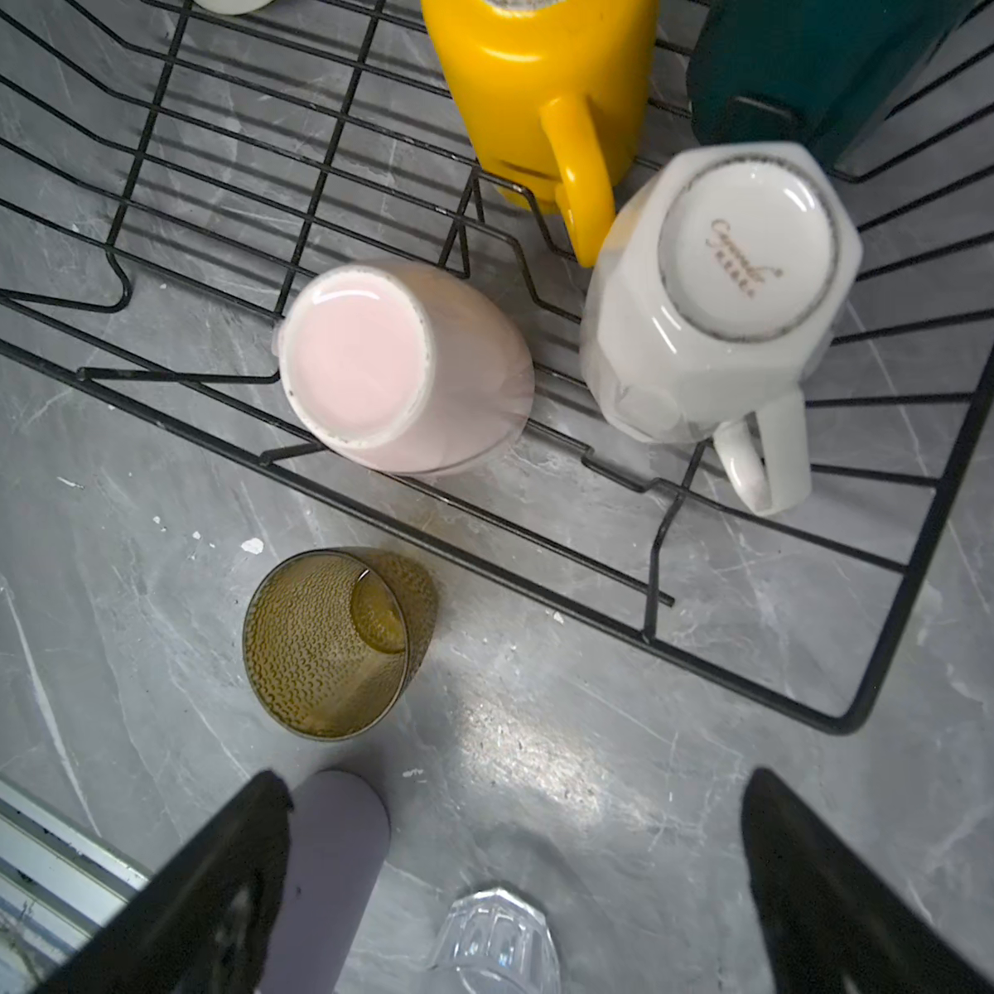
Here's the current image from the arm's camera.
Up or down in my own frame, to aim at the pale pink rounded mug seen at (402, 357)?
up
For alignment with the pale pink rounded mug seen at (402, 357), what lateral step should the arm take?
left 3.0 centimetres
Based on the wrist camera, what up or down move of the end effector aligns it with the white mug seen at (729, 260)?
up 7.1 centimetres
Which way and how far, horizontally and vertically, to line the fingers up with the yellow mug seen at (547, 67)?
right 1.3 centimetres; up 11.9 centimetres
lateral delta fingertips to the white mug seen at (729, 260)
right 5.9 centimetres
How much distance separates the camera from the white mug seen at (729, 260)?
14.7 centimetres
